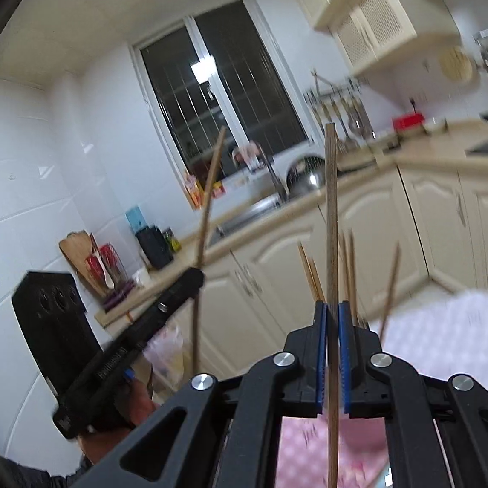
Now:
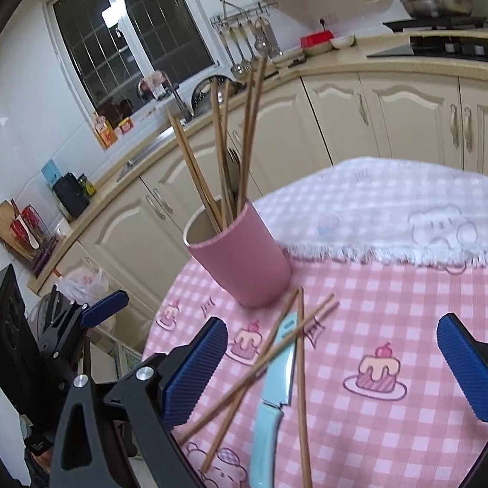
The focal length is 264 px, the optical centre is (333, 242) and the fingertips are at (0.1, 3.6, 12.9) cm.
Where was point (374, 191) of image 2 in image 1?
[486, 340]
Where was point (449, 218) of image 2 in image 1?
out of view
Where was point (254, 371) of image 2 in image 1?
out of view
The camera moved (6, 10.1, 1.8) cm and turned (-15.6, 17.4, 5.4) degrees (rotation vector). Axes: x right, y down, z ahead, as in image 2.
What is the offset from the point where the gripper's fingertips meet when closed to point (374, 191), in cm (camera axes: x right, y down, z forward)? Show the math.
Same point in image 1: (486, 340)
Lens distortion: too large to triangulate
Depth ≈ 36.8 cm
Right of the camera ≈ 5.9 cm
Down from the camera ≈ -7.3 cm
Offset = (right, down, depth) - fingertips = (5.9, -7.3, 36.8) - (0.1, 3.6, 12.9) = (5.8, -10.9, 23.9) cm
Would the fingertips close on that exact spot? no
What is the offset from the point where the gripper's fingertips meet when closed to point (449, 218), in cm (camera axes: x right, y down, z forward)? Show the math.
Same point in image 1: out of view, so can't triangulate
Depth ≈ 29.2 cm
Right of the camera ≈ 13.9 cm
Down from the camera ≈ -3.0 cm
Offset = (right, down, depth) - fingertips = (13.9, -3.0, 29.2) - (0.1, 3.6, 12.9) = (13.8, -6.6, 16.3) cm
Would the fingertips close on that exact spot? no
